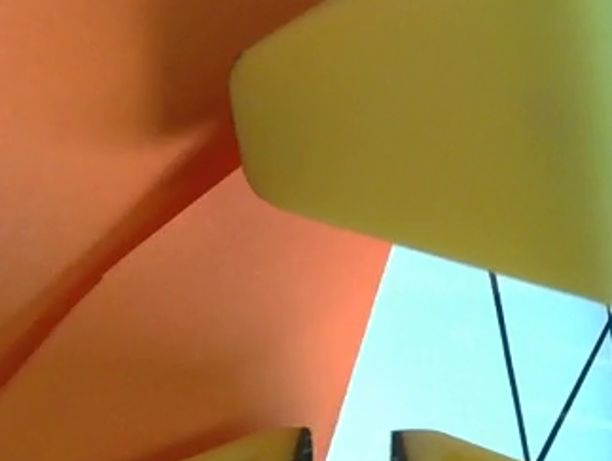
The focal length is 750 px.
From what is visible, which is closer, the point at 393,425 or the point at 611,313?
the point at 393,425

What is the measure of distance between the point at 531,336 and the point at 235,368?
136 mm

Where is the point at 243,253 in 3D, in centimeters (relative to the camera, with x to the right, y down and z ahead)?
(-1.0, 0.3, 11.9)

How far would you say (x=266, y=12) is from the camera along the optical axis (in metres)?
0.127

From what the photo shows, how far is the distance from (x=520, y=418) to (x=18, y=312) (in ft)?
0.545

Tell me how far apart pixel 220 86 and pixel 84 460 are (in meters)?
0.057

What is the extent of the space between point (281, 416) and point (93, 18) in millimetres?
69

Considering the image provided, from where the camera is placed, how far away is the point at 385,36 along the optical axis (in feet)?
0.198

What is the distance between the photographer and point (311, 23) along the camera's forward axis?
0.066 m

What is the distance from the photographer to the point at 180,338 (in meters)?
0.108

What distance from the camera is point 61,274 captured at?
95mm

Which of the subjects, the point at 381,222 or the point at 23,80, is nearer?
the point at 381,222

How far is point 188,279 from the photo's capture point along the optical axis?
0.110 m

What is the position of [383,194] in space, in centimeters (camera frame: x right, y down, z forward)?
(0.7, -0.3, 6.5)

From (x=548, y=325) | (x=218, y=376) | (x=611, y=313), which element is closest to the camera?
(x=218, y=376)

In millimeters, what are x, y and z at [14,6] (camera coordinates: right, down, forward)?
(-35, -27, 90)

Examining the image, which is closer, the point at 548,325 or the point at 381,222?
the point at 381,222

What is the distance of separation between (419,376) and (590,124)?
12.4 centimetres

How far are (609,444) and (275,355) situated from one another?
8.54 inches

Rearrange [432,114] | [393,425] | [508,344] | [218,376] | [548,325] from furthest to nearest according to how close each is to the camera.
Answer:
[548,325]
[508,344]
[393,425]
[218,376]
[432,114]

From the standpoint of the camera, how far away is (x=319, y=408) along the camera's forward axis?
0.442 ft

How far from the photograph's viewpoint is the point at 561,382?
0.248m

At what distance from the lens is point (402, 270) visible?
16.5cm
